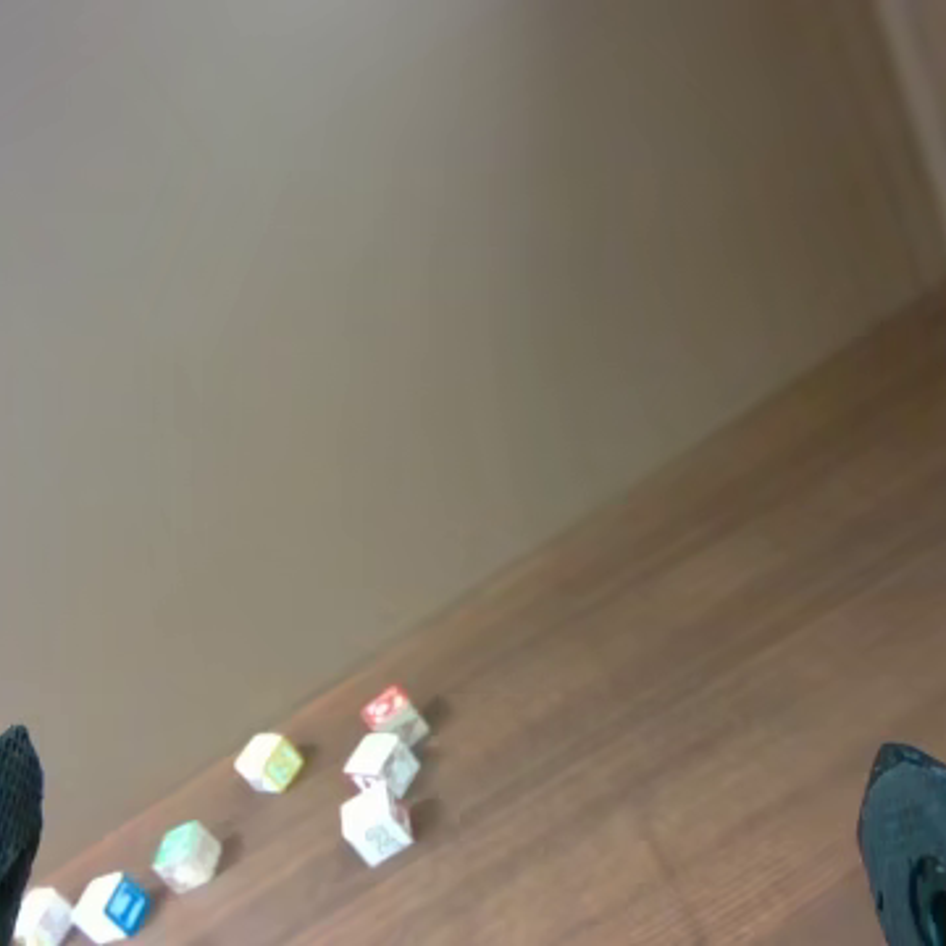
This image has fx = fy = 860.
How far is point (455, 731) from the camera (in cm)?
56.5
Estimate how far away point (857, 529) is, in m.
0.521
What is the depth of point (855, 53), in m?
0.655
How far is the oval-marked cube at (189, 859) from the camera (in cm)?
57.8
